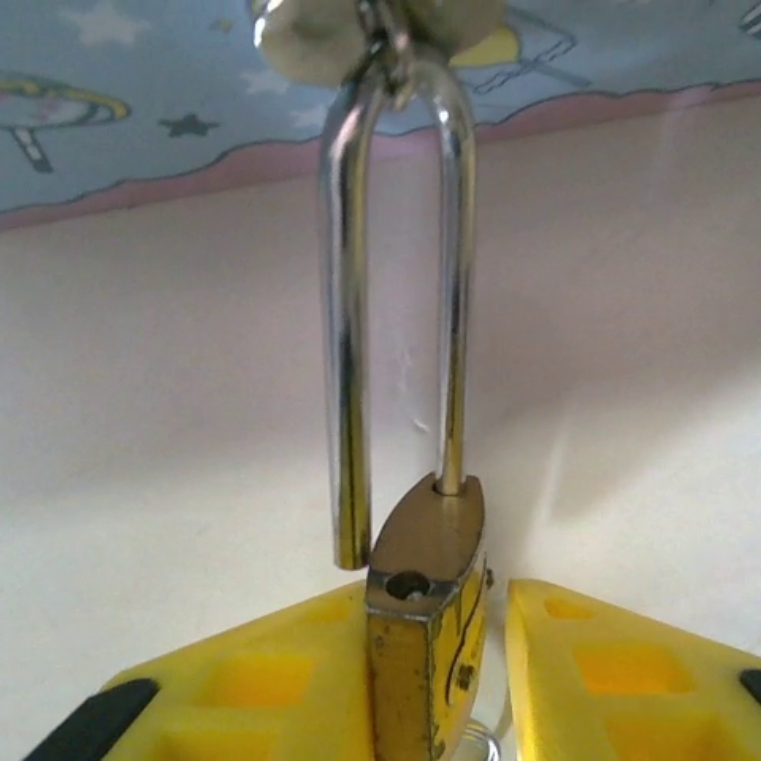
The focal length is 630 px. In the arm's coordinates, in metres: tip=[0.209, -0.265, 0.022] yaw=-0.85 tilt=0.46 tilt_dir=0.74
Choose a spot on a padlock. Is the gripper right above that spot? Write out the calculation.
Padlock: at (430, 603)
Spot straight below the gripper: (447, 611)
Offset right in the picture ~ -0.001 m
Offset up in the picture ~ 0.010 m
Picture right, in the arm's axes = (cos(yaw), sin(yaw)) = (cos(-0.85), sin(-0.85)) = (0.660, -0.751)
Picture up, in the arm's axes = (-sin(yaw), cos(yaw)) = (0.751, 0.660)
Move = offset right * picture right + offset up * picture up = -0.001 * (0.660, -0.751) + 0.010 * (0.751, 0.660) = (0.007, 0.007) m
Goal = tip + move = (0.209, -0.265) + (0.007, 0.007) = (0.216, -0.258) m
Distance to move = sqrt(0.007**2 + 0.007**2) = 0.010 m
Lined up (within 0.02 m)? 0.010 < 0.02, so yes
